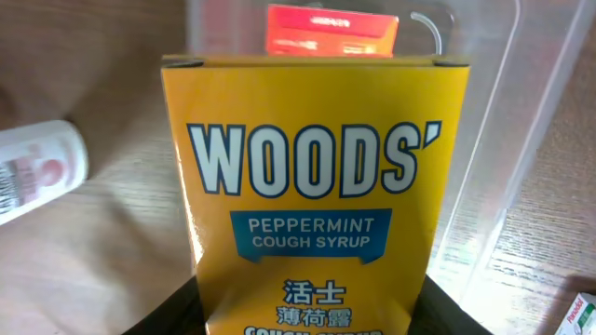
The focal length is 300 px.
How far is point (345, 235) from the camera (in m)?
0.065
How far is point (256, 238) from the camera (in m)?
0.066
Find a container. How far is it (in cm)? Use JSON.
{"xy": [519, 117], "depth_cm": 19.5}
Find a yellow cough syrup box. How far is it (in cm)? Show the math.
Location: (315, 186)
Edge pixels: (182, 196), (441, 196)
Span in the image = 441 - 182 = 259 px
True span: about 5.5 cm
Distance = focal length * true span / span in the image = 300 * 5.5 / 259 = 6.4 cm
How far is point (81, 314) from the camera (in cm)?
34.7
